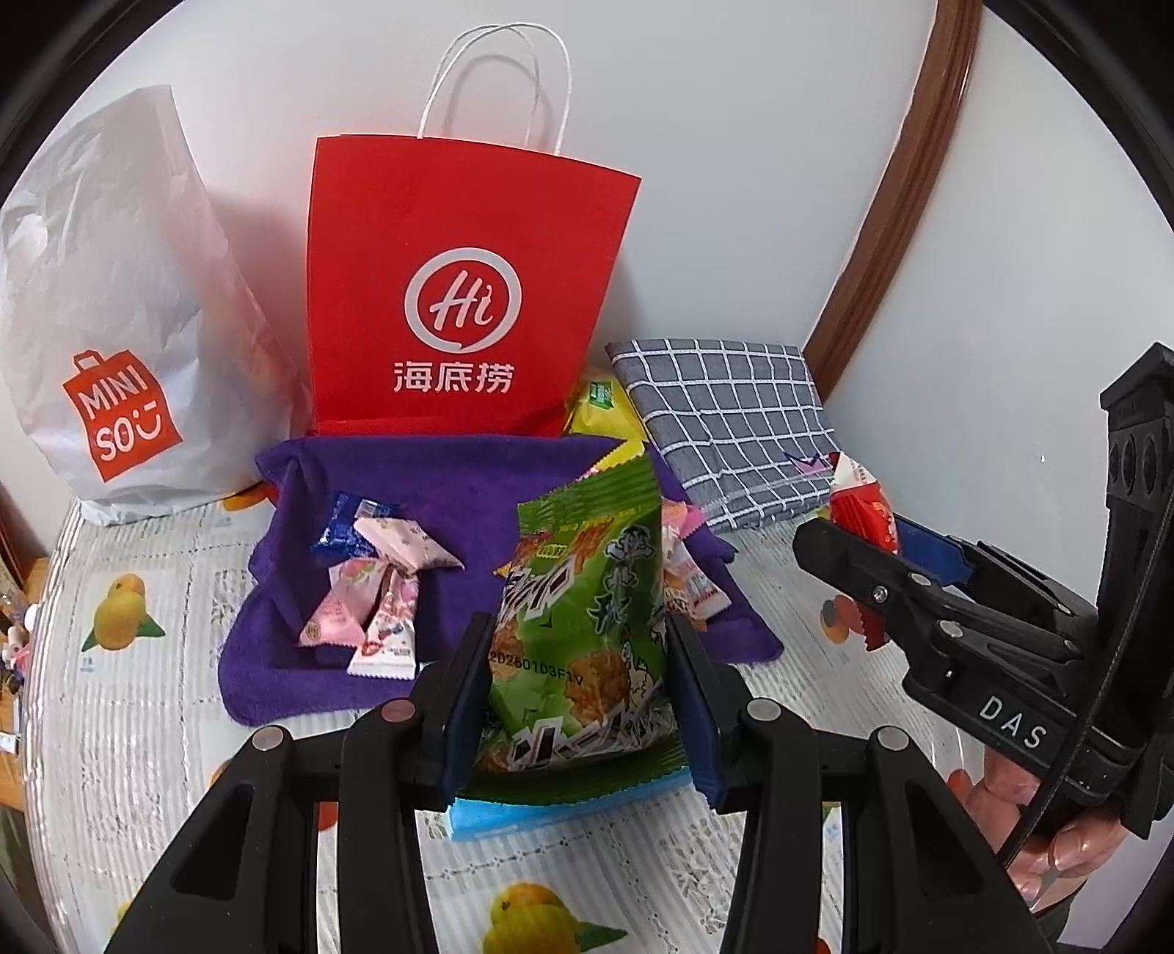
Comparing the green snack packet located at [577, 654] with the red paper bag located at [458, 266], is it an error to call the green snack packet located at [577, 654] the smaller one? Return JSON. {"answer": "no"}
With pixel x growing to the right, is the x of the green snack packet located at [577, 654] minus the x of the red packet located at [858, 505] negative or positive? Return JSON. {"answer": "negative"}
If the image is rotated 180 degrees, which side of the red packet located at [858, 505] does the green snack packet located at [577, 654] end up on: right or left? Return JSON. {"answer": "right"}
